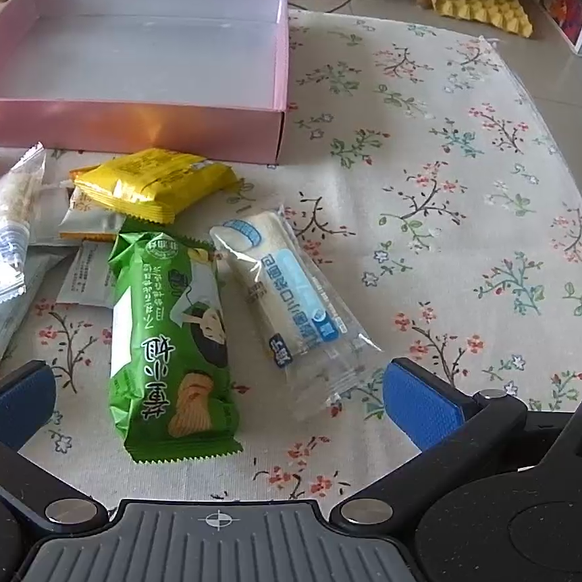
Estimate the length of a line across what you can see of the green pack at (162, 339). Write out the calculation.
Actual span ≈ 4.9 cm
Edges: (112, 344), (226, 333)
Span in the image = √((226 − 112)² + (344 − 333)²) = 115 px
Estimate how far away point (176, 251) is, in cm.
22.4
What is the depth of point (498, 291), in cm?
25.8
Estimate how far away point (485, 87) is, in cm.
37.4
